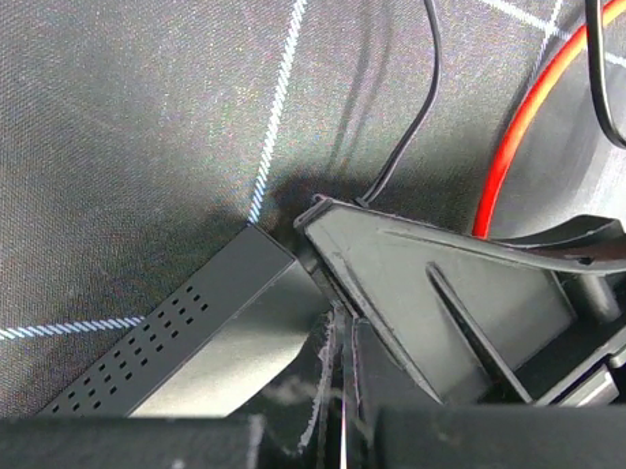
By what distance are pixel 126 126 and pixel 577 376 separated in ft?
0.45

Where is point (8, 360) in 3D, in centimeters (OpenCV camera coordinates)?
(-7.3, 3.0, 13.2)

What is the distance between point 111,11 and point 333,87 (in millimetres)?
59

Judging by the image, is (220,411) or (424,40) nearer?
(220,411)

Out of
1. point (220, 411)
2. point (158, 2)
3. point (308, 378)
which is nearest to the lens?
point (308, 378)

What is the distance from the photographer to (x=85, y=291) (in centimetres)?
13.5

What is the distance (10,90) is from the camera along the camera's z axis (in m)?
0.11

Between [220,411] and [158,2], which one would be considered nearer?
[158,2]

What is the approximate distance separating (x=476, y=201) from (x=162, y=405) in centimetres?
13.7

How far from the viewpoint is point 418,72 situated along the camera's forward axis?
0.16m

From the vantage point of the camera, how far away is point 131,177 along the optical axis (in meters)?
0.13

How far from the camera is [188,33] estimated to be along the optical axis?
124 mm

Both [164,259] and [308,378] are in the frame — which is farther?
[164,259]

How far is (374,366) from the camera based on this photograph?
0.10m

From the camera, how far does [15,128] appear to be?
0.373 ft

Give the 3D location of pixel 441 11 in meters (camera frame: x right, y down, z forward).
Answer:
(0.038, -0.066, 0.159)

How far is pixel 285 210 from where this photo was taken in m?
0.16

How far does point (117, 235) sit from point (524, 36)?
5.76 inches

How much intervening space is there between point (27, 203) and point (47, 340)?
0.04 metres

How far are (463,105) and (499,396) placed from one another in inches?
3.76

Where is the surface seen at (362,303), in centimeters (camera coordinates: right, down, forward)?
(1.3, 1.9, 14.5)

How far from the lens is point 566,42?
0.621 ft

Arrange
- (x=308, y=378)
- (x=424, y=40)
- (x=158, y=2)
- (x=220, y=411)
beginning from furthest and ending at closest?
(x=424, y=40)
(x=220, y=411)
(x=158, y=2)
(x=308, y=378)
